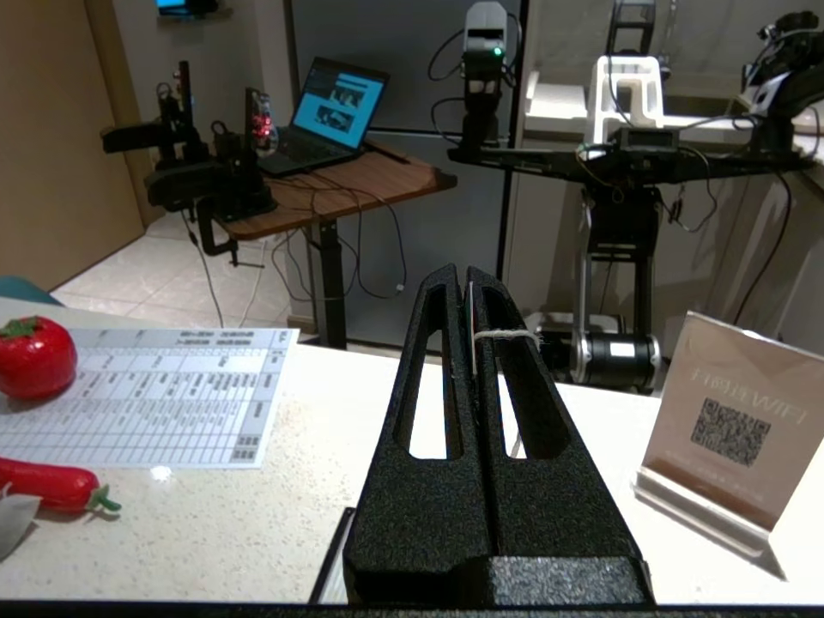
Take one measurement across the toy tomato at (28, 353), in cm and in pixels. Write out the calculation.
Physical span ≈ 8.4 cm
Opposite edges: (11, 319), (51, 399)
Span in pixels = √((51 - 11)² + (399 - 319)²) = 89 px
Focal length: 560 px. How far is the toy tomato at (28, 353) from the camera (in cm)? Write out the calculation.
Distance from the camera = focal length × physical span / span in pixels = 560 × 8.4 / 89 = 52.9 cm
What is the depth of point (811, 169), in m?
1.220
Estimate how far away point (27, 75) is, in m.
1.968
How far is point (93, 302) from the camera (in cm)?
221.9
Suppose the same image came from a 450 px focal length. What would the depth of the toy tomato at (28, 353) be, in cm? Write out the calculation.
Distance from the camera = focal length × physical span / span in pixels = 450 × 8.4 / 89 = 42.5 cm
